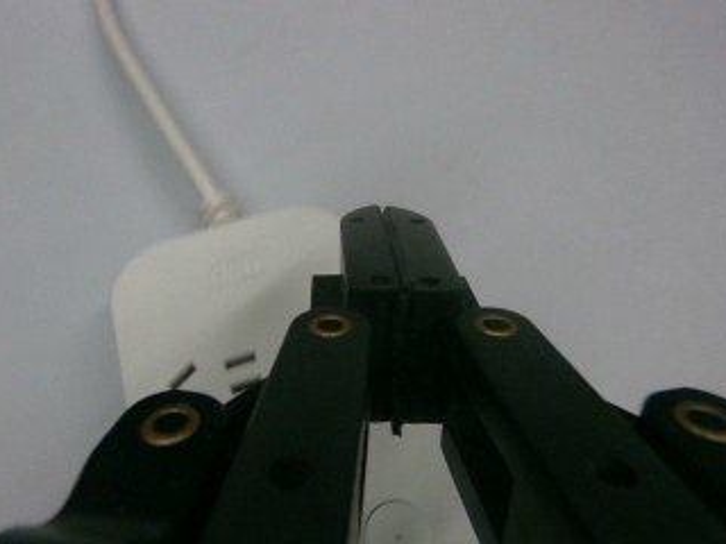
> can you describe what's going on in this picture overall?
a black gripper with its jaws closed reaches in from the bottom of the frame. behind and below it is a white power strip with a white cable, lying on a plain pale surface. nothing is being held.
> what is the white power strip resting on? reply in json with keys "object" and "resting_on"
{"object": "white power strip", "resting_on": "plain pale surface"}
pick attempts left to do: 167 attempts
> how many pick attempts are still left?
there are 167 attempts left.
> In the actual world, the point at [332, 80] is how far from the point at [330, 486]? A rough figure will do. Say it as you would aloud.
one hundred sixty-seven millimetres
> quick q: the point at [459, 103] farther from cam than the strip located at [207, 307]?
yes
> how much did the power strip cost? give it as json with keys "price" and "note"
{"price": null, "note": "can't tell the price from a photo"}
